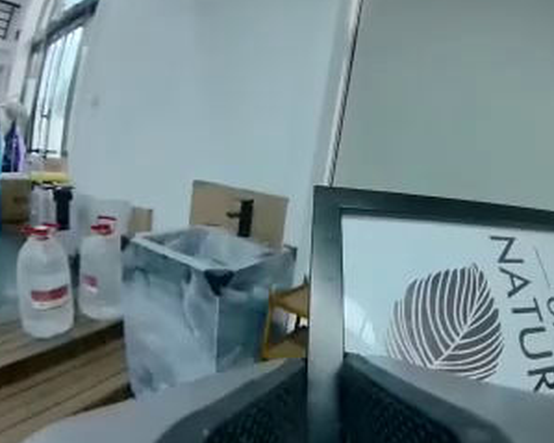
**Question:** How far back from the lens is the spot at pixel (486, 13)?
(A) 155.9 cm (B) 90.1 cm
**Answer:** B

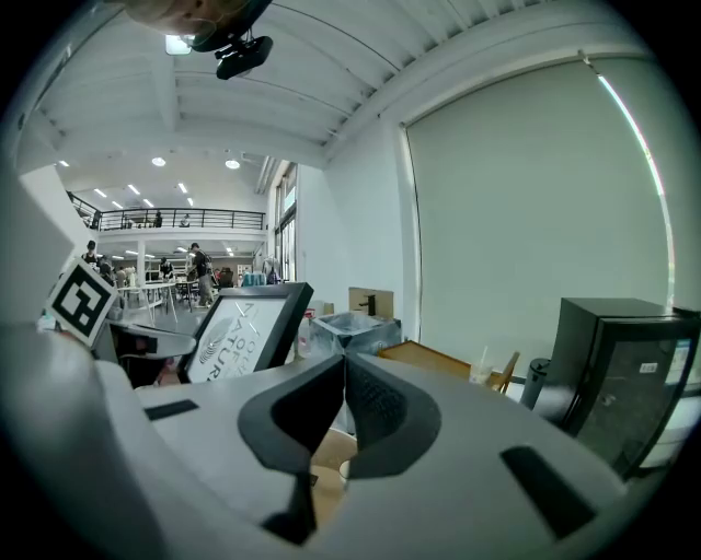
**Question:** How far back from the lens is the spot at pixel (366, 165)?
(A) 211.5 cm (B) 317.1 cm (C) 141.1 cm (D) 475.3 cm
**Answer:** C

